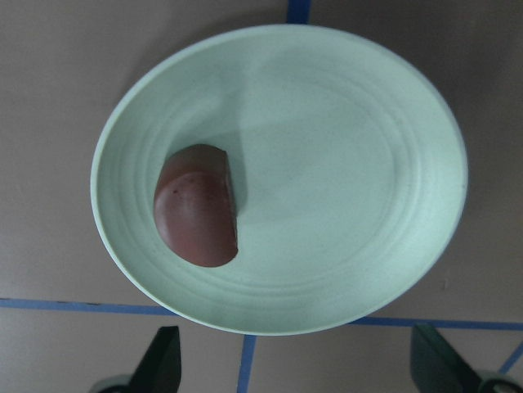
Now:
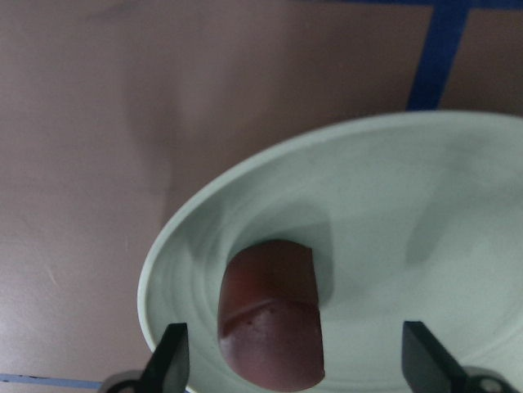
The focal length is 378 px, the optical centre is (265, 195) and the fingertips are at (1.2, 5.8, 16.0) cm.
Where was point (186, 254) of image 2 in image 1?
[130, 156]
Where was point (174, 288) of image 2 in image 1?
[121, 187]
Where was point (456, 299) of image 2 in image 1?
[341, 201]
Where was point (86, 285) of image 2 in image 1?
[48, 193]
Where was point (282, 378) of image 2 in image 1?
[202, 244]
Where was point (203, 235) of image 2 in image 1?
[142, 140]
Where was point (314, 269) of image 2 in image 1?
[230, 169]
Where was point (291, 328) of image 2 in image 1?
[206, 196]
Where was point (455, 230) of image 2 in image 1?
[331, 138]
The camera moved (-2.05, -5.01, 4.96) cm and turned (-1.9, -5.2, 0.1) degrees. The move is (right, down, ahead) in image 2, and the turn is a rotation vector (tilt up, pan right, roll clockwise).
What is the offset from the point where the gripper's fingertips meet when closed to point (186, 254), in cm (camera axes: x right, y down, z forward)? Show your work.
Match in image 1: (130, 156)
Lens distortion: small
With the camera's turn undone = (130, 156) rotated by (1.9, 5.2, -0.1) degrees = (167, 145)
Parallax in y = 145 − 254 = -109 px
Pixels from centre = 145 − 195 = -50 px
Depth = (focal length × move down − pixels from centre × move ahead) ÷ parallax = (378 × (-5.01) − (-50) × 4.96) ÷ (-109) = (-1893.78 − (-248)) ÷ (-109) = -1645.78 ÷ (-109) = 15.1 cm
Right of the camera = (x − centre x) × depth ÷ focal length = (186 − 265) × 15.1 ÷ 378 = -3.2 cm
Down from the camera = (y − centre y) × depth ÷ focal length = (254 − 195) × 15.1 ÷ 378 = 2.4 cm
From the fingertips = (right, down, depth) − fingertips = (-3.2, 2.4, 15.1) − (1.2, 5.8, 16.0) = (-4.4, -3.4, -0.9) cm
Between the fingers? no
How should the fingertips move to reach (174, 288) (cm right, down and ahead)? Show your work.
Match in image 1: (121, 187)
Lens distortion: small
With the camera's turn undone = (121, 187) rotated by (1.9, 5.2, -0.1) degrees = (159, 175)
Parallax in y = 175 − 288 = -113 px
Pixels from centre = 175 − 195 = -20 px
Depth = (focal length × move down − pixels from centre × move ahead) ÷ parallax = (378 × (-5.01) − (-20) × 4.96) ÷ (-113) = (-1893.78 − (-99.2)) ÷ (-113) = -1794.58 ÷ (-113) = 15.9 cm
Right of the camera = (x − centre x) × depth ÷ focal length = (174 − 265) × 15.9 ÷ 378 = -3.8 cm
Down from the camera = (y − centre y) × depth ÷ focal length = (288 − 195) × 15.9 ÷ 378 = 3.9 cm
From the fingertips = (right, down, depth) − fingertips = (-3.8, 3.9, 15.9) − (1.2, 5.8, 16.0) = (-5.0, -1.9, -0.1) cm
Between the fingers? no
